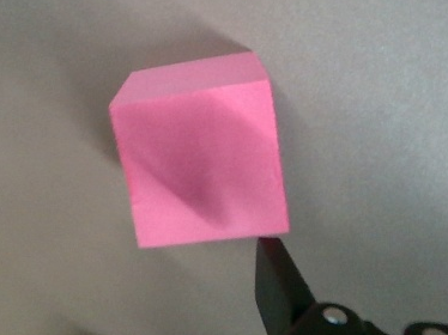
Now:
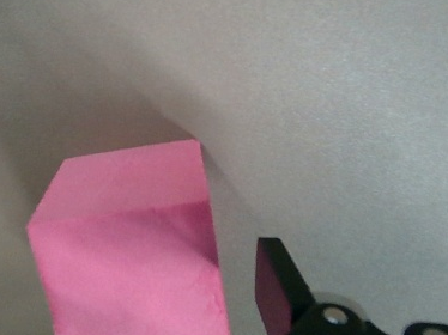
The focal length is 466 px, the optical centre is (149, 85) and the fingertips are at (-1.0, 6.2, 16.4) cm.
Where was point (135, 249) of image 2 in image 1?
[202, 126]
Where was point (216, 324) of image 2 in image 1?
[275, 196]
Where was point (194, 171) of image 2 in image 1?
[253, 68]
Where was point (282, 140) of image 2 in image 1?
[332, 51]
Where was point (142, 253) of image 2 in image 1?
[208, 130]
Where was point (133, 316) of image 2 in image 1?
[200, 187]
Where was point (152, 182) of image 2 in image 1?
[215, 77]
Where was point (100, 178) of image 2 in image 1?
[167, 78]
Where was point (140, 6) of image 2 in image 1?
out of view
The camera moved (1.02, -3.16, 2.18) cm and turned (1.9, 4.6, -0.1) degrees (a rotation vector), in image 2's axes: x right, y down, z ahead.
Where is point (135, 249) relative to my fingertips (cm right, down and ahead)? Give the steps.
In image 1: (202, 126)
Lens distortion: small
With the camera's turn undone = (202, 126) rotated by (-1.9, -4.6, 0.1) degrees = (164, 141)
Disparity in y = 141 - 249 = -108 px
Pixels from centre = 141 - 85 = 56 px
Depth = (focal length * move down - pixels from centre * move ahead) / disparity = (466 * (-3.16) - 56 * 2.18) / (-108) = (-1472.56 - 122.08) / (-108) = -1594.64 / (-108) = 14.8 cm
Right of the camera = (x - centre x) * depth / focal length = (135 - 149) * 14.8 / 466 = -0.4 cm
Down from the camera = (y - centre y) * depth / focal length = (249 - 85) * 14.8 / 466 = 5.2 cm
From the fingertips = (right, down, depth) - fingertips = (-0.4, 5.2, 14.8) - (-1.0, 6.2, 16.4) = (0.6, -1.0, -1.6) cm
Between the fingers? maybe
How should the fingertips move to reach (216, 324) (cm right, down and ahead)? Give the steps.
In image 1: (275, 196)
Lens distortion: small
With the camera's turn undone = (275, 196) rotated by (-1.9, -4.6, 0.1) degrees = (236, 210)
Disparity in y = 210 - 324 = -114 px
Pixels from centre = 210 - 85 = 125 px
Depth = (focal length * move down - pixels from centre * move ahead) / disparity = (466 * (-3.16) - 125 * 2.18) / (-114) = (-1472.56 - 272.5) / (-114) = -1745.06 / (-114) = 15.3 cm
Right of the camera = (x - centre x) * depth / focal length = (216 - 149) * 15.3 / 466 = 2.2 cm
Down from the camera = (y - centre y) * depth / focal length = (324 - 85) * 15.3 / 466 = 7.8 cm
From the fingertips = (right, down, depth) - fingertips = (2.2, 7.8, 15.3) - (-1.0, 6.2, 16.4) = (3.2, 1.6, -1.1) cm
Between the fingers? maybe
